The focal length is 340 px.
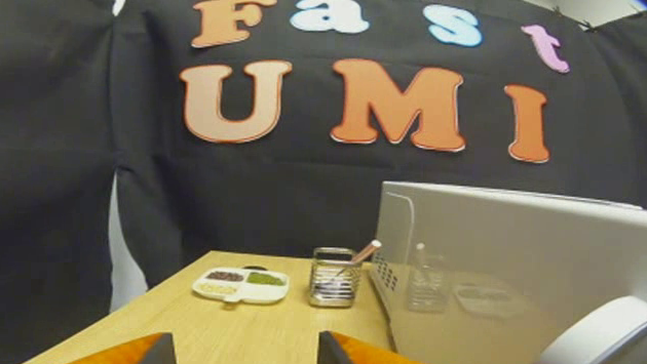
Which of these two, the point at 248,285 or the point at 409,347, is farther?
the point at 248,285

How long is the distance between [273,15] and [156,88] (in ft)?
1.55

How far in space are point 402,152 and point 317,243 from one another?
1.252ft

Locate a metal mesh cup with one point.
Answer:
[334, 277]

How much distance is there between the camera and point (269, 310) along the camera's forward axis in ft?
1.64

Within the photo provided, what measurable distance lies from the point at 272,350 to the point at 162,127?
2.774 feet

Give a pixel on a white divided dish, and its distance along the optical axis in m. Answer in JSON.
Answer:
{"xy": [241, 285], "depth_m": 0.569}

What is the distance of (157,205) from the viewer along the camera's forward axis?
96.6 cm

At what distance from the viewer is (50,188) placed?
1.980ft

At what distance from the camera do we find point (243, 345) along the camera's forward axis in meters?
0.37

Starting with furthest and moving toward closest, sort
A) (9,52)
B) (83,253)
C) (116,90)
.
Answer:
(116,90)
(83,253)
(9,52)

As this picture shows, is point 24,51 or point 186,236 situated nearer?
point 24,51

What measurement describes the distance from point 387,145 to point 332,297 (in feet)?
1.73

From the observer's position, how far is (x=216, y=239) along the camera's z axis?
3.083 feet

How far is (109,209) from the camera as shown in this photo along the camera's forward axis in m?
0.89

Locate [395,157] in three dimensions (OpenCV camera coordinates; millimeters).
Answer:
(206, -80, 910)

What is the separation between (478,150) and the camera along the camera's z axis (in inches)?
36.02

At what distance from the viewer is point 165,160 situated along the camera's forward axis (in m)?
0.93

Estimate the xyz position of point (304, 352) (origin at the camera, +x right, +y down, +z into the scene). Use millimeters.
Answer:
(-14, 251, 377)
